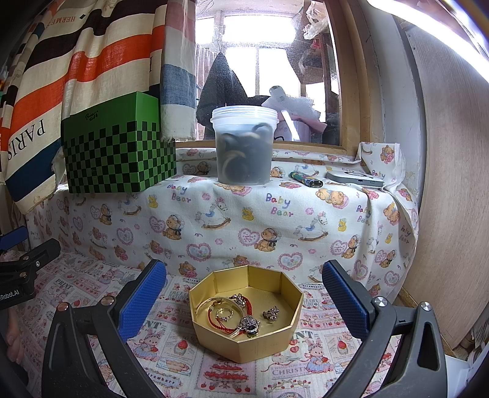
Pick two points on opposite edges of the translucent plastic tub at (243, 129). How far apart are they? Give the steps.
Actual span ≈ 7.6 cm
Edges: (216, 145), (272, 145)
Apparent span = 272 - 216 = 56 px
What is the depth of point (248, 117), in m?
0.215
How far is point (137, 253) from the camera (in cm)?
27.0
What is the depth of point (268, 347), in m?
0.137
